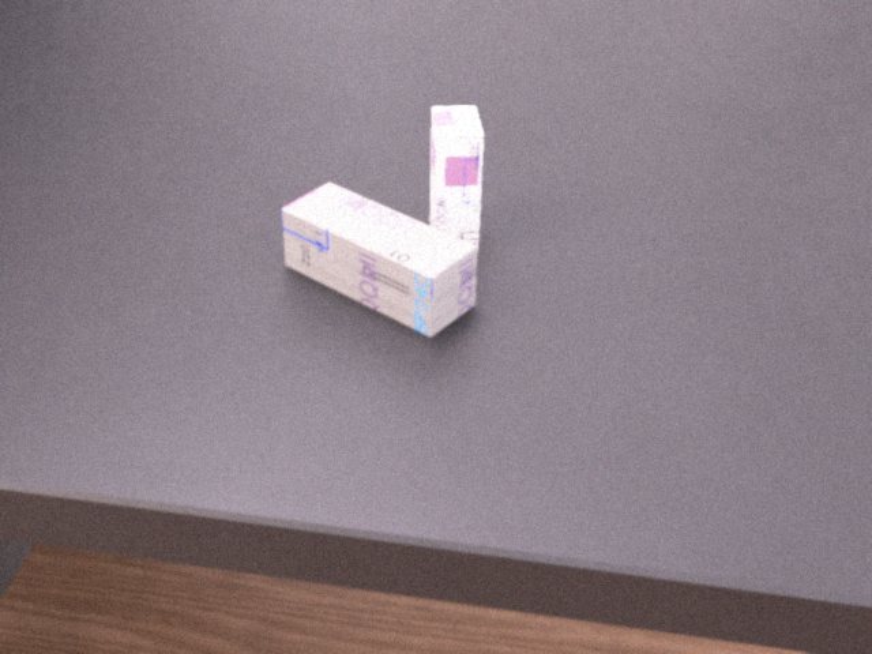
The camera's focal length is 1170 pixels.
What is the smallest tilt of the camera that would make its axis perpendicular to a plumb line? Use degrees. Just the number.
36
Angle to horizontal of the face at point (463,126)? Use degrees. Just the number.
0
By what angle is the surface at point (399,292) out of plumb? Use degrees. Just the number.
0
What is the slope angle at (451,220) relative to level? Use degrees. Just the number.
90
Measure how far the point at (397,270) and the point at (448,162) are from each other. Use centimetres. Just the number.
6.1
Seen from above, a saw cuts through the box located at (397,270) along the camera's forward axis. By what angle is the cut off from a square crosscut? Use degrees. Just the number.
39
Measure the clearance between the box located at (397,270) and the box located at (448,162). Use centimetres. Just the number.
2.1
